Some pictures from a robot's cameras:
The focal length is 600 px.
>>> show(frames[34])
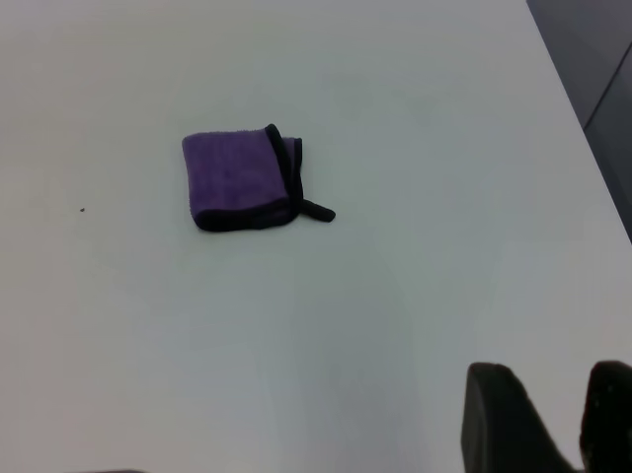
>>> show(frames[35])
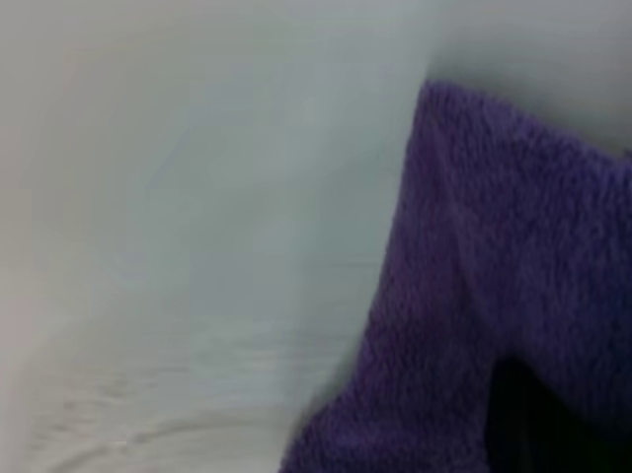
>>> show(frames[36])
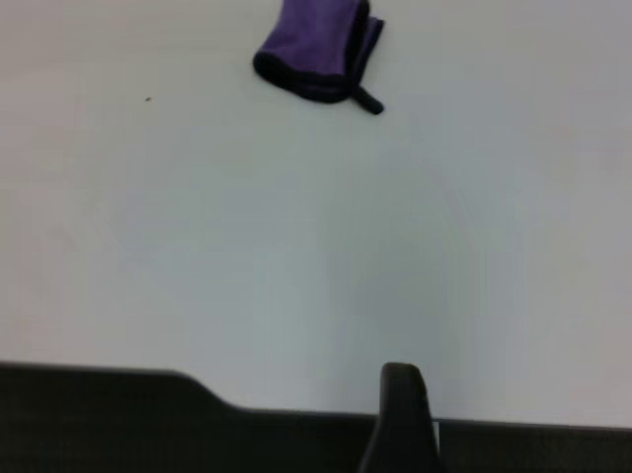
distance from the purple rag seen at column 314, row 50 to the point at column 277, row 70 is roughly 4cm
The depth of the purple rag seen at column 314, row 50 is 56cm.
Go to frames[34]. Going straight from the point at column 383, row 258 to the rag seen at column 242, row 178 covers 16cm.
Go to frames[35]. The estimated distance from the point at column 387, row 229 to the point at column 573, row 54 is 5cm.
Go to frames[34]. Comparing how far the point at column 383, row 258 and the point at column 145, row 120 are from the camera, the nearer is the point at column 383, row 258.
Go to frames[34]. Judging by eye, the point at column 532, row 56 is 72cm from the camera.
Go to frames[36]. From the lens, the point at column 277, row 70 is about 56cm away.
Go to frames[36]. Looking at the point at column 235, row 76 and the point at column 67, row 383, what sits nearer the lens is the point at column 67, row 383.
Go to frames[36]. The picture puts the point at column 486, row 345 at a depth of 47cm.
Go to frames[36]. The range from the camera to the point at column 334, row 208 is 52cm.
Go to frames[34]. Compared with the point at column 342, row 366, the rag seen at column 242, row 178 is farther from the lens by 8cm.
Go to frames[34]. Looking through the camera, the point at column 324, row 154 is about 63cm away.
